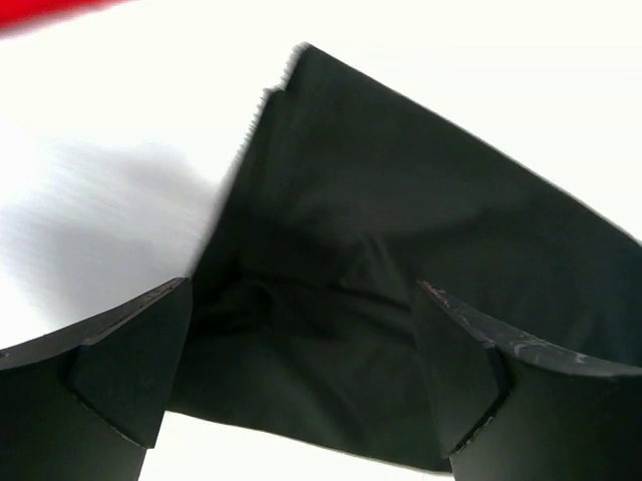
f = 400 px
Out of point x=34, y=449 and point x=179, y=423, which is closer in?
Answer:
point x=34, y=449
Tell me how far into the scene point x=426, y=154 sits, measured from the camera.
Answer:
21.5 centimetres
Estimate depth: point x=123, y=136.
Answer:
17.1 centimetres
